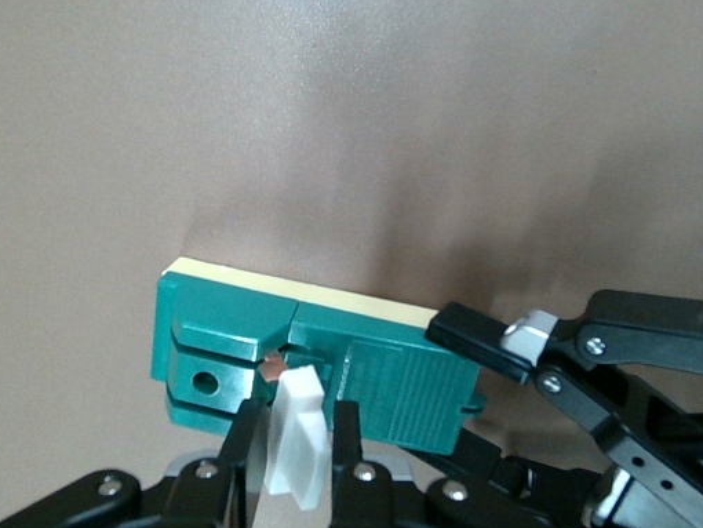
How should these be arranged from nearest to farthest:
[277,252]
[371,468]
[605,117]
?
1. [371,468]
2. [605,117]
3. [277,252]

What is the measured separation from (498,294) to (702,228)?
0.246ft

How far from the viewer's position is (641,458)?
0.160 metres

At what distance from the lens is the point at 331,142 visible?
19.4cm

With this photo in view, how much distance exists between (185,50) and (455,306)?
13.5 cm

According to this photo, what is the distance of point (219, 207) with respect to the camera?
0.673 feet

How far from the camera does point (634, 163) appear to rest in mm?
188

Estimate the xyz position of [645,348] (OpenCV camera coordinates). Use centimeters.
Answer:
(8.2, 2.3, 15.2)

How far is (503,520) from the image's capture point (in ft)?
0.341

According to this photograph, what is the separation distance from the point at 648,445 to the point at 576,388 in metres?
0.024

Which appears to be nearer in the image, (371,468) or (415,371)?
(371,468)

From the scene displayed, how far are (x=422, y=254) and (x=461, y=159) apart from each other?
3.8cm

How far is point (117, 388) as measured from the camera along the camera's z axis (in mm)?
235

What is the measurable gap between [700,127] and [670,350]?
0.276ft

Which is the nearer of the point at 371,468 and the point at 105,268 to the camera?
the point at 371,468

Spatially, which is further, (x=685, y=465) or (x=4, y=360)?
(x=4, y=360)

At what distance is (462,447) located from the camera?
20.7 cm

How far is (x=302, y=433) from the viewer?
15.5 cm

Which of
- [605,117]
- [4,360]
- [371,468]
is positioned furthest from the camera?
[4,360]

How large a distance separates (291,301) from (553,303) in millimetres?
100

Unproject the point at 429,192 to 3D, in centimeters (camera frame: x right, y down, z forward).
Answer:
(2.9, -2.7, 19.7)

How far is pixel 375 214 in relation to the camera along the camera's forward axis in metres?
0.201

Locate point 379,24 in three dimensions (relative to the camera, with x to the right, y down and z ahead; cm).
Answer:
(1.0, -8.3, 18.0)
